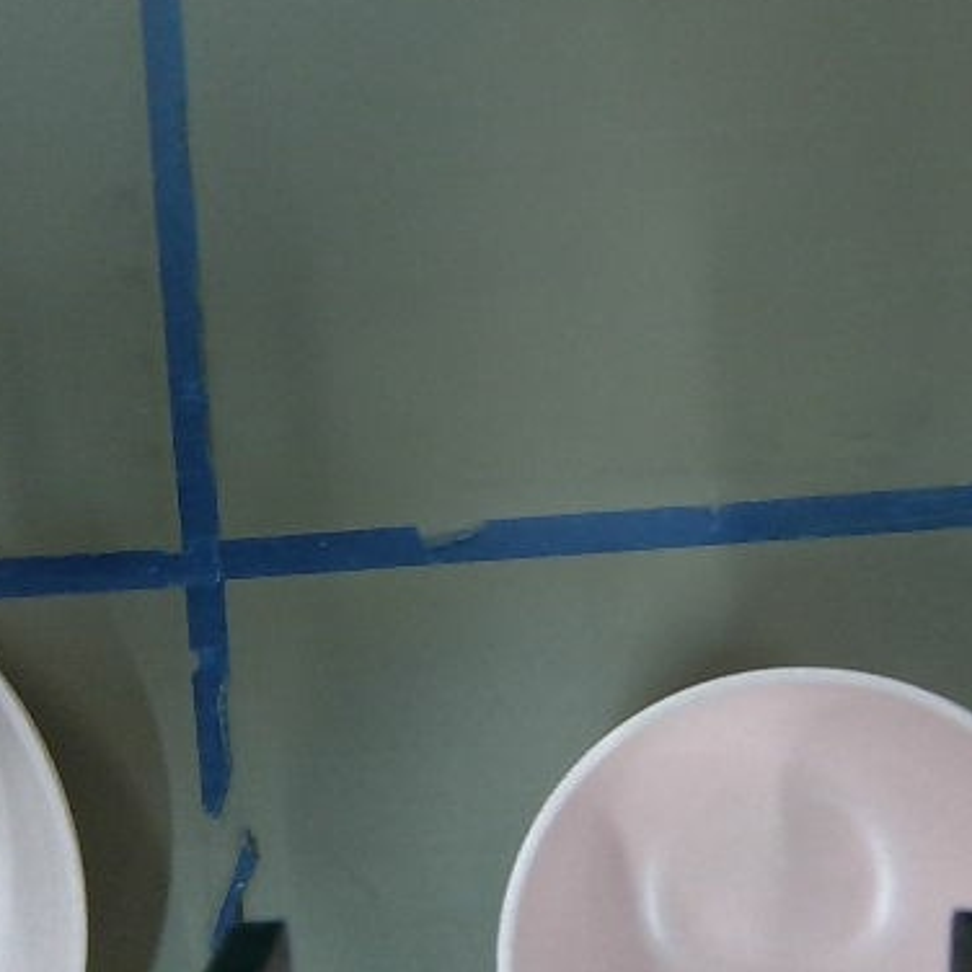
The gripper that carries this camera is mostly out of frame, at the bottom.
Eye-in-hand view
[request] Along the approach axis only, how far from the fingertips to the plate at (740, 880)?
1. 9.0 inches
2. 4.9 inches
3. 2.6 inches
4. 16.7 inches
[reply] 2.
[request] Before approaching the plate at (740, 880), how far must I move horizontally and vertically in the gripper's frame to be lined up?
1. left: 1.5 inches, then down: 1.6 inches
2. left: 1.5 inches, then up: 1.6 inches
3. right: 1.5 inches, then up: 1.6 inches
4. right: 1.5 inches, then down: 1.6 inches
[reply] 4.
